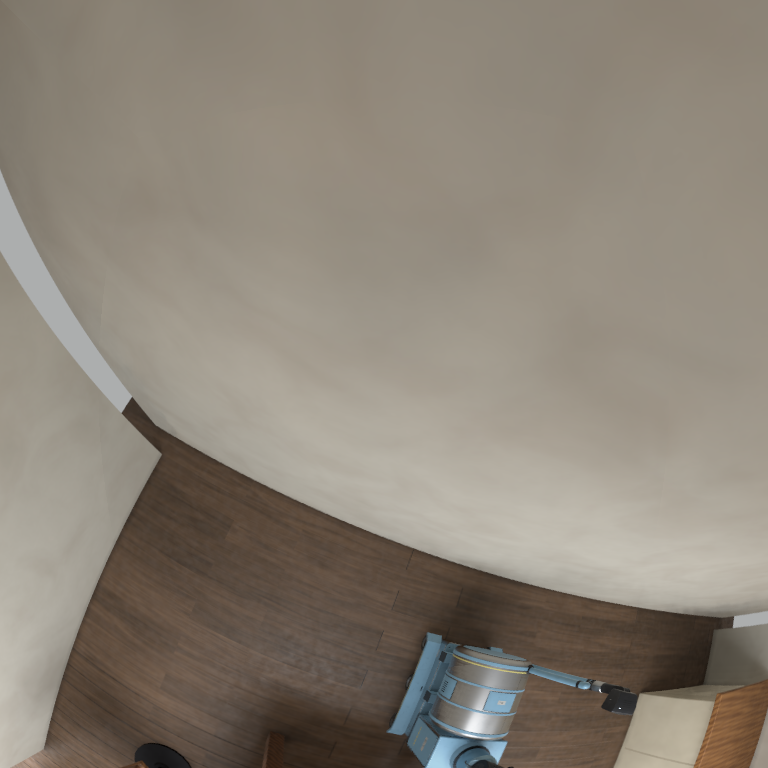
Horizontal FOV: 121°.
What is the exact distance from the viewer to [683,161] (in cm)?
21.1

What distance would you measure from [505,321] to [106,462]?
1922 millimetres

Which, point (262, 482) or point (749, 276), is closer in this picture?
point (749, 276)

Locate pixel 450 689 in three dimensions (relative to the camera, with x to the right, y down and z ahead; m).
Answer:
(0.324, 1.491, 1.314)

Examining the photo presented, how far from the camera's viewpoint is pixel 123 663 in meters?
1.33

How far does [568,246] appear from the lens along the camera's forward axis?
345 mm

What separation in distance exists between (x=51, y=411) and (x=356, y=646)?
78.64 inches

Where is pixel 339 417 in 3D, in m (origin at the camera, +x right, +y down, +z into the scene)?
(-0.111, 0.083, 0.899)

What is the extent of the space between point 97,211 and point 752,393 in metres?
1.26

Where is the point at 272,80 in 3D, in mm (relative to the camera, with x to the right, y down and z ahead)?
(-121, -330, 285)

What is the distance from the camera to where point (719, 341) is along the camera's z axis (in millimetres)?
333

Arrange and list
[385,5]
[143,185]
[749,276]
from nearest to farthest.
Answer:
[385,5], [749,276], [143,185]

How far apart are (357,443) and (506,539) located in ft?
2.66

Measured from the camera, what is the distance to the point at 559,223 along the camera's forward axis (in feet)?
1.08

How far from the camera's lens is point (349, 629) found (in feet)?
5.96

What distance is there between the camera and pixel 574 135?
247 mm

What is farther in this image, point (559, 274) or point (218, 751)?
point (218, 751)

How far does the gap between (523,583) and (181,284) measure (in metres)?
2.61

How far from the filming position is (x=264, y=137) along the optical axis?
13.81 inches

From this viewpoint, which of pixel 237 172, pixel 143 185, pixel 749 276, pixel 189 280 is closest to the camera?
pixel 749 276

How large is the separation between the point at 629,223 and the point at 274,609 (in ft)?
7.50

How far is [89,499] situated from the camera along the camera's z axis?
135.7 cm

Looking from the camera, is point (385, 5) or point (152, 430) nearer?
point (385, 5)
